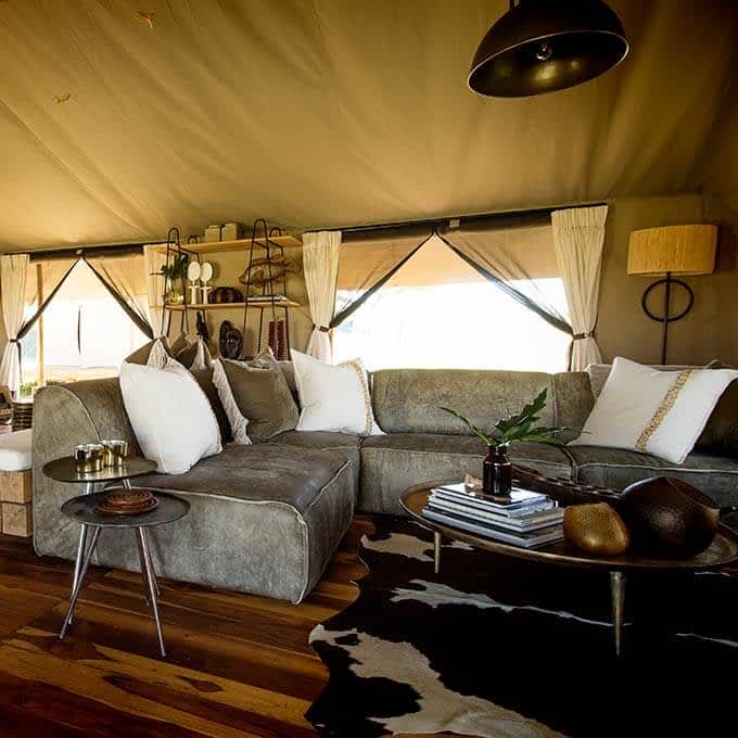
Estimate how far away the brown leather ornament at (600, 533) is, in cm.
150.1
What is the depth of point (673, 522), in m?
1.498
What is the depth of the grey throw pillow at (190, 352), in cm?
290.4
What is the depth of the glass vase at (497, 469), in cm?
183.0
